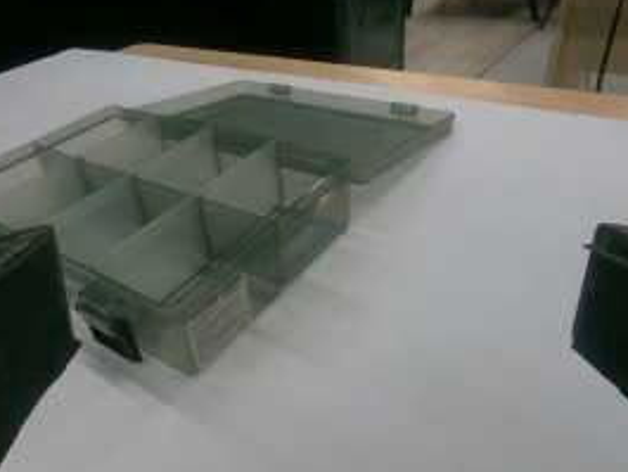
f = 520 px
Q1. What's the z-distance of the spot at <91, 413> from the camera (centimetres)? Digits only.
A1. 19

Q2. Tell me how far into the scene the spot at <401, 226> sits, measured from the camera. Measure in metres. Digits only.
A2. 0.28

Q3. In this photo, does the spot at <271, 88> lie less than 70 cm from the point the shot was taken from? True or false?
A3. True.

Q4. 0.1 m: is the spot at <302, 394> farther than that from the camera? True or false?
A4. True.

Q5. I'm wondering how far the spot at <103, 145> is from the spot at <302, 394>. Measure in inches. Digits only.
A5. 8

